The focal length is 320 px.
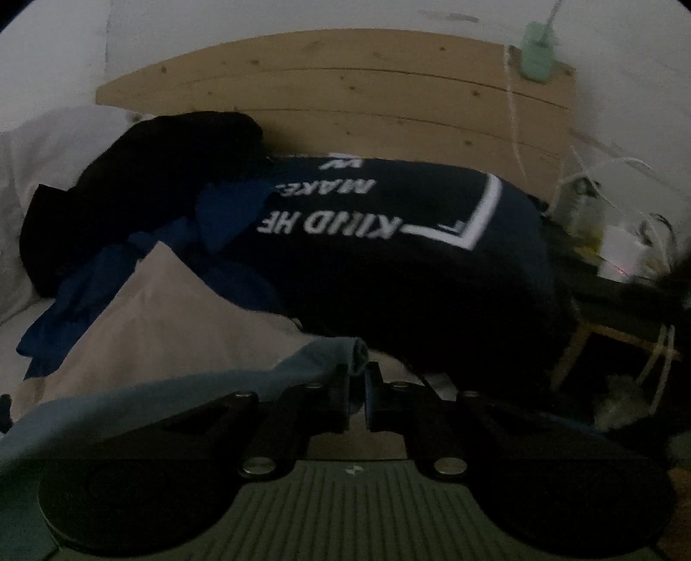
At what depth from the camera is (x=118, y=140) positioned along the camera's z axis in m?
0.395

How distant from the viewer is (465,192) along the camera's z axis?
0.300 m

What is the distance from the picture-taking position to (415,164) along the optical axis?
36.1cm

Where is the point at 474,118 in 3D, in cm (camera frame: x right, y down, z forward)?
(19.1, -29.6, 44.7)

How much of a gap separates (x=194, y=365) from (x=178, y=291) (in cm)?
7.6

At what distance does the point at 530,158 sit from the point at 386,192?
30.6 cm

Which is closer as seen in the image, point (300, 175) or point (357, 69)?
point (300, 175)

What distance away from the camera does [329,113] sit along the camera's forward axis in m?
0.543

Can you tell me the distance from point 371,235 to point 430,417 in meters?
0.228

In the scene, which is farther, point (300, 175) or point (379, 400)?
point (300, 175)

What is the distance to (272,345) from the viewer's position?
262mm

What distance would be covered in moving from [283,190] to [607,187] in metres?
0.536

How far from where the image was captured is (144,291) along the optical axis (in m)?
0.258

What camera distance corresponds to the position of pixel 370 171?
358 mm

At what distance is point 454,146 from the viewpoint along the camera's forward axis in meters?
0.486

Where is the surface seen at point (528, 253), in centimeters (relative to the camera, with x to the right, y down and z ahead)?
(15.0, -3.9, 25.6)

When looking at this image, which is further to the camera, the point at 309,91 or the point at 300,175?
the point at 309,91

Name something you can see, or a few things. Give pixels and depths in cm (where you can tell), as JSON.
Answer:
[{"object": "wooden headboard", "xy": [345, 95], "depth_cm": 51.3}, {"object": "cluttered side table", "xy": [617, 258], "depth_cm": 34.0}, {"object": "bright blue garment", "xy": [129, 268]}, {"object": "green jar", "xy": [538, 56], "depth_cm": 33.5}, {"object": "light blue garment", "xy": [181, 388]}, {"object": "black garment", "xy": [143, 181], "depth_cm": 40.2}]
